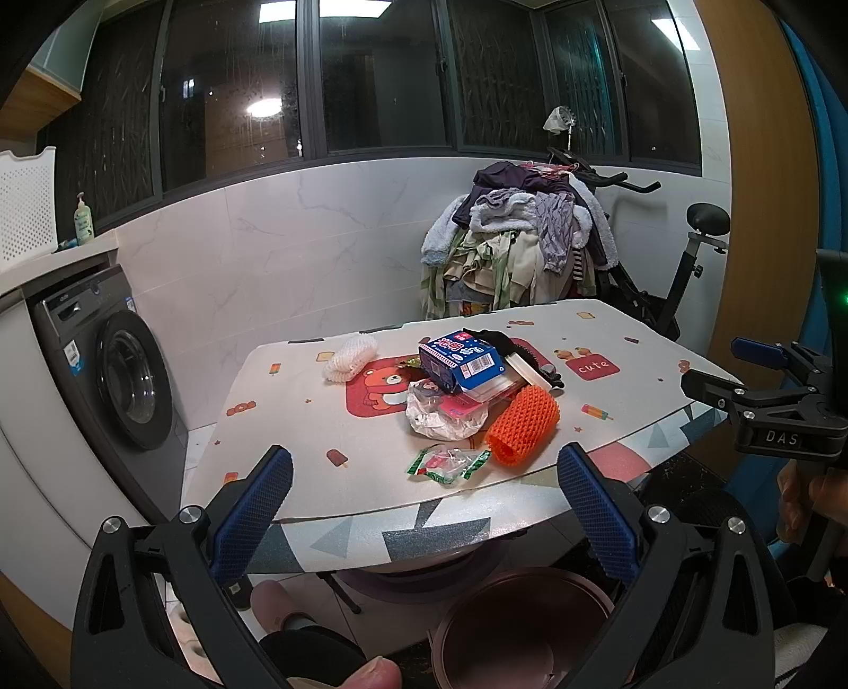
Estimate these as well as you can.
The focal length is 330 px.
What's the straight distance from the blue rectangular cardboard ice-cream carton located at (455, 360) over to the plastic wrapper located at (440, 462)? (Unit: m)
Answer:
0.137 m or so.
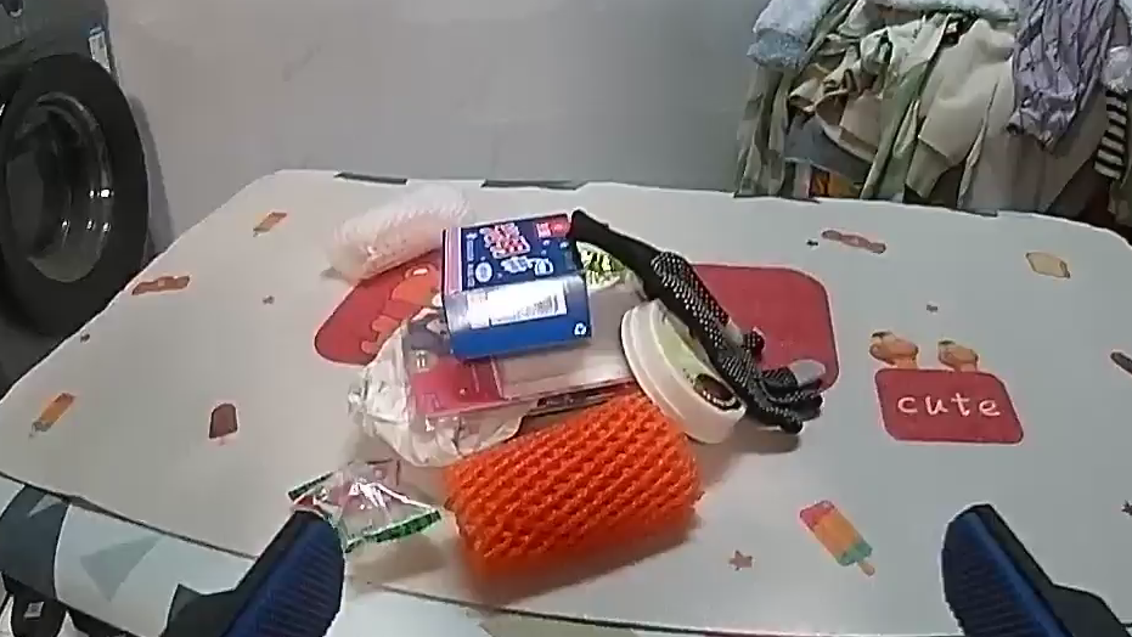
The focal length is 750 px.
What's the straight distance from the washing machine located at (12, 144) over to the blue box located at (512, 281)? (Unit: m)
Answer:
1.042 m or so.
